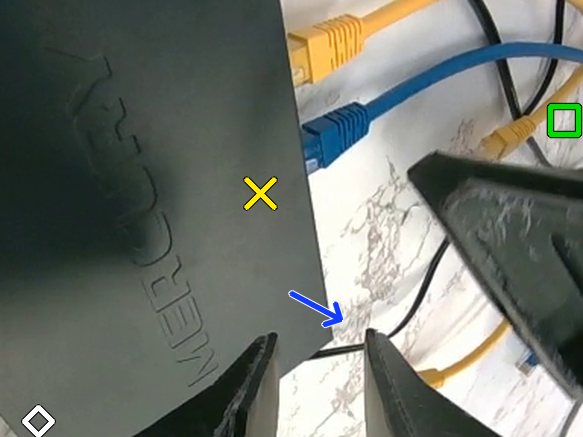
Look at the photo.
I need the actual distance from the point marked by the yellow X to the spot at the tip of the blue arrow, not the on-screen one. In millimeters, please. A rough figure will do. 117 mm
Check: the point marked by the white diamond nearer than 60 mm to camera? No
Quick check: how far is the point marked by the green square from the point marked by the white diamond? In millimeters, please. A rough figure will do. 291 mm
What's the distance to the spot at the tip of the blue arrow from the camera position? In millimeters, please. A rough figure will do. 265 mm
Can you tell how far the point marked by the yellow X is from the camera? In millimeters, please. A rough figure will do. 166 mm
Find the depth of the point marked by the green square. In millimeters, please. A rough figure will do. 319 mm
